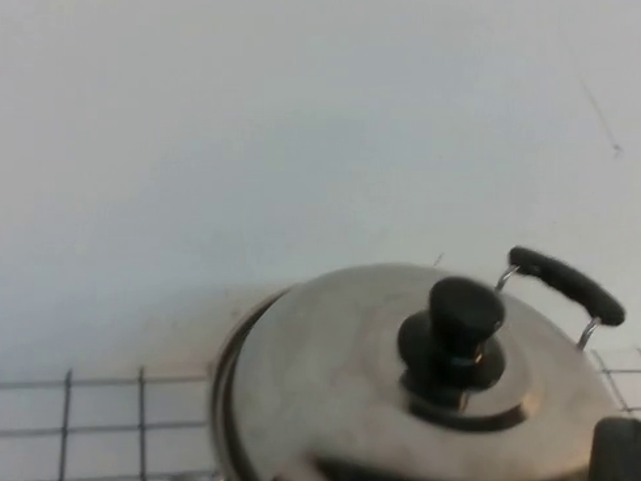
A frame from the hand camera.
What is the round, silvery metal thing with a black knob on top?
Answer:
It is a metal cooking pot with its lid on.
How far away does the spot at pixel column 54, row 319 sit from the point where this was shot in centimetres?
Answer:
The spot at pixel column 54, row 319 sits about 51.4 cm away.
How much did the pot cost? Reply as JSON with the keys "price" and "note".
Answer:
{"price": null, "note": "The photo doesn't show what the pot cost, so I can't tell."}
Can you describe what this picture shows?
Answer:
A lidded metal pot with black handles sits by a dark wire grid in front of a plain, pale wall, with a dark object partly in view at the right edge.
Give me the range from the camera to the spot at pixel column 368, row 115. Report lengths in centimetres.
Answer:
Its depth is about 47.7 cm.
